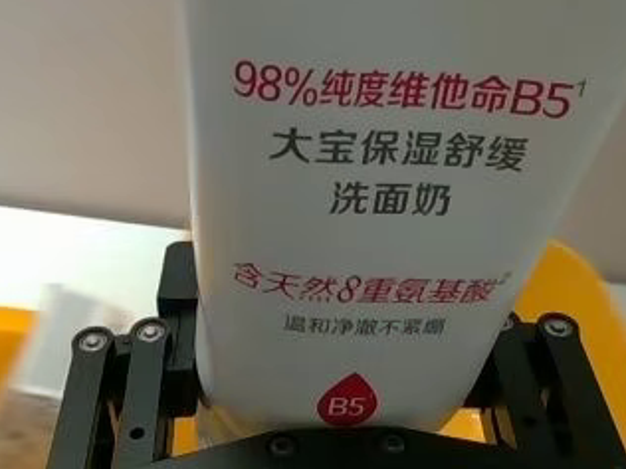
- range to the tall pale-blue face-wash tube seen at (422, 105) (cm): 9.1
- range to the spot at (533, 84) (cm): 9.0
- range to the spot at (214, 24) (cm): 8.4
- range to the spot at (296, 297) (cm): 11.2
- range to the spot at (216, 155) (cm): 9.7
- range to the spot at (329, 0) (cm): 8.2
